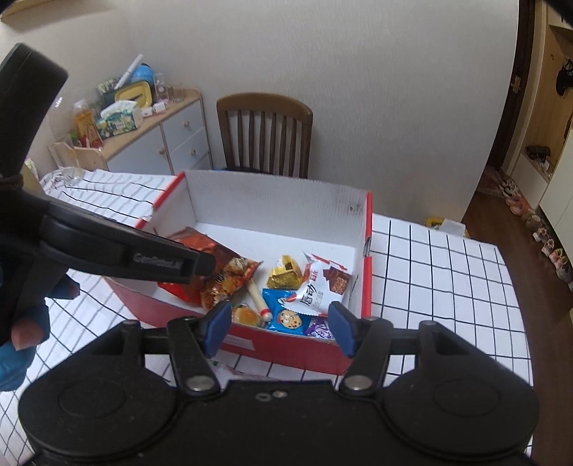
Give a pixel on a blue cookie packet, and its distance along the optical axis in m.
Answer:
(286, 317), 0.290 m

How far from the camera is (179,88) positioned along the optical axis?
3.255 ft

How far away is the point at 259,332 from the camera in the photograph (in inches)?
8.20

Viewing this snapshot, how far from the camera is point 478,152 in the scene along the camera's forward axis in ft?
2.764

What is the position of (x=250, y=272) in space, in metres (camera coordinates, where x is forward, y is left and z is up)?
(0.349, 0.039, -0.037)

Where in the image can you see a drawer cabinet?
(172, 140)

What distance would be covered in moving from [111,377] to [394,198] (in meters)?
1.254

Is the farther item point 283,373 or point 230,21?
point 230,21

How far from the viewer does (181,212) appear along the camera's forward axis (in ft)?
1.290

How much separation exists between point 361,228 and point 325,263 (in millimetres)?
75

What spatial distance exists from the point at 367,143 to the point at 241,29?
2.286 ft

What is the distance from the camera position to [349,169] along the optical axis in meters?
1.114

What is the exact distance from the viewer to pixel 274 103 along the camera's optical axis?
938 mm

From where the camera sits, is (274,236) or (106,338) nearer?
(106,338)

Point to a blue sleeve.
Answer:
[13,365]

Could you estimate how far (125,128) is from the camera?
2.468ft

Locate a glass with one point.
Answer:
[70,172]

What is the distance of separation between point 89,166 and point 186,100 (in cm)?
54.1

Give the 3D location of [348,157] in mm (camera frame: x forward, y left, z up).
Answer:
(1075, -290, 369)

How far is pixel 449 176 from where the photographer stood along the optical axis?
972mm

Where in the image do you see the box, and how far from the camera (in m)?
(271, 200), 0.382 m
